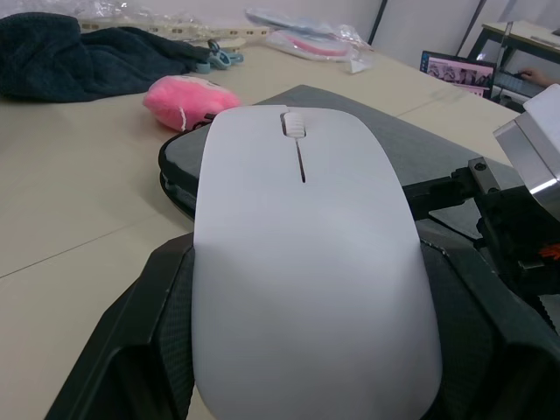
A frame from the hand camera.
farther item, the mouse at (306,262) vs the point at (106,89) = the point at (106,89)
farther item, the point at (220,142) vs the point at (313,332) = the point at (220,142)
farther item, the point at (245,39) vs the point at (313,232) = the point at (245,39)
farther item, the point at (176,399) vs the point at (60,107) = the point at (60,107)
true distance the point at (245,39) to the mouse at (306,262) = 0.63 m
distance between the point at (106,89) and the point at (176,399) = 0.40 m
